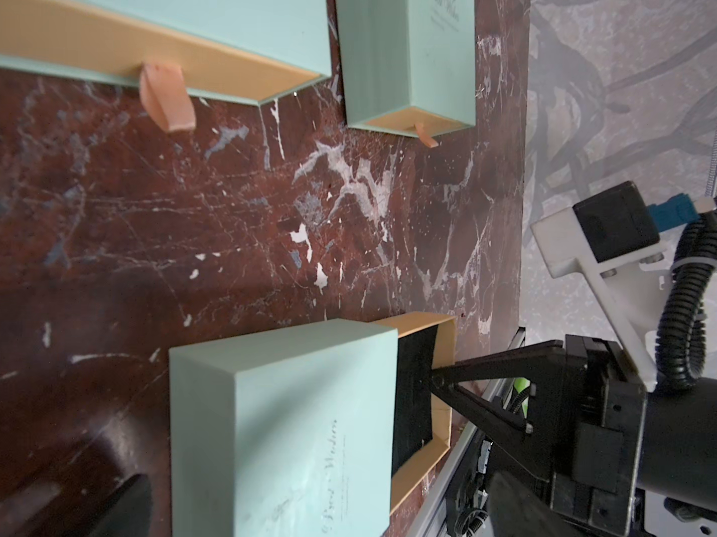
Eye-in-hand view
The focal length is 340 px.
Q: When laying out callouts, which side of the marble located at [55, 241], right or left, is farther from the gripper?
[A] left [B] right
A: [A] left
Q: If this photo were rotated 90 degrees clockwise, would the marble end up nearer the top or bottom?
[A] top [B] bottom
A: [A] top
